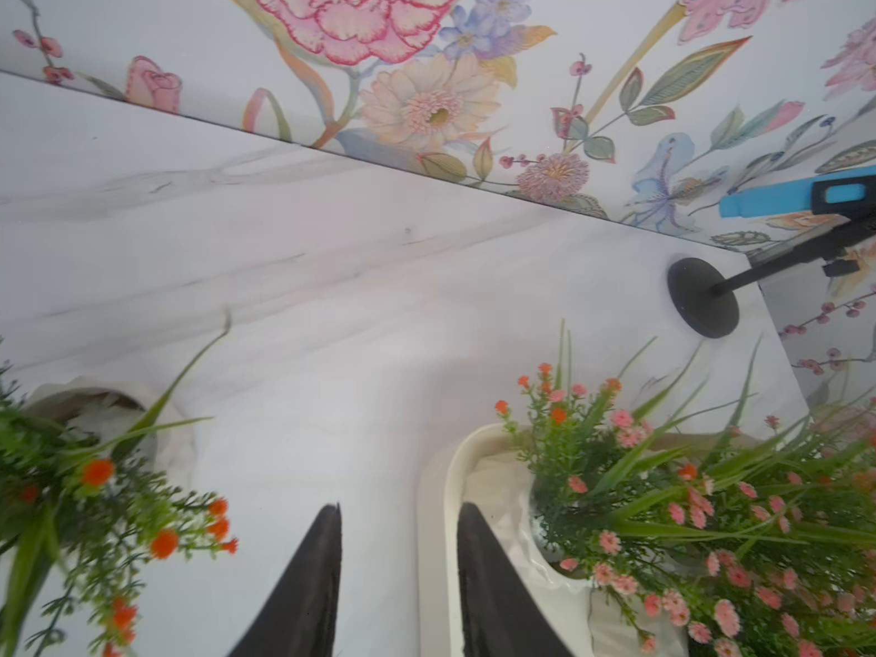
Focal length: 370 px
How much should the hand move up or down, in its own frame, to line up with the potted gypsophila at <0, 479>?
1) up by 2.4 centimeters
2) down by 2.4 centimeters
2

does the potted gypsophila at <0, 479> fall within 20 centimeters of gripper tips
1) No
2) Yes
2

